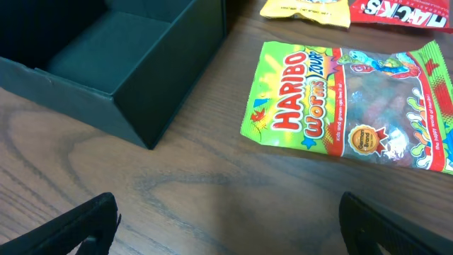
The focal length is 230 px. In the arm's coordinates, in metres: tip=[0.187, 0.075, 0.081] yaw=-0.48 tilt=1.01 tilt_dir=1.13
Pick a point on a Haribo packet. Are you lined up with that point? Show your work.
Haribo packet: at (352, 103)
Where the gripper would land if lowered straight down: (232, 241)
Offset right in the picture ≈ 0.112 m
Offset up in the picture ≈ 0.109 m
Picture right, in the arm's axes = (cos(yaw), sin(yaw)) = (cos(-0.48), sin(-0.48)) = (0.887, -0.462)
Picture up, in the arm's axes = (-sin(yaw), cos(yaw)) = (0.462, 0.887)
Move = offset right · picture right + offset up · picture up = 0.112 · (0.887, -0.462) + 0.109 · (0.462, 0.887) = (0.150, 0.045) m
Goal = tip + move = (0.187, 0.075) + (0.150, 0.045) = (0.337, 0.120) m
Length of the move = √(0.150² + 0.045²) = 0.157 m
Lined up (within 0.02 m)? 0.157 ≥ 0.02, so no
